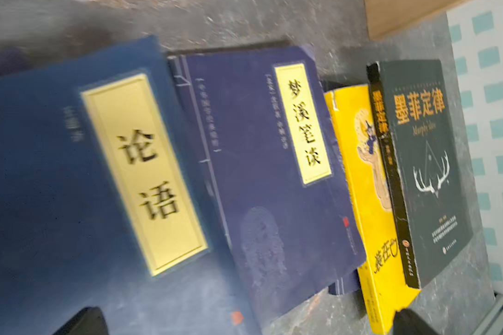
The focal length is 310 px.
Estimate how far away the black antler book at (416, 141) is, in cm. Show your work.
Real size ~ 20.8 cm
Edges: (402, 61), (440, 271)
Size in the image = sqrt((440 - 402)**2 + (271 - 61)**2) = 213 px
Depth = focal length * real size / size in the image = 310 * 20.8 / 213 = 30.3 cm
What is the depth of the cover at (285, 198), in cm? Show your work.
Real size ~ 18.4 cm
Edges: (237, 51), (316, 293)
Size in the image = sqrt((316 - 237)**2 + (293 - 51)**2) = 255 px
Depth = focal length * real size / size in the image = 310 * 18.4 / 255 = 22.4 cm
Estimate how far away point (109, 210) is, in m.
0.147
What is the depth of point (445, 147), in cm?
36.6
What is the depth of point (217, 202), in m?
0.208
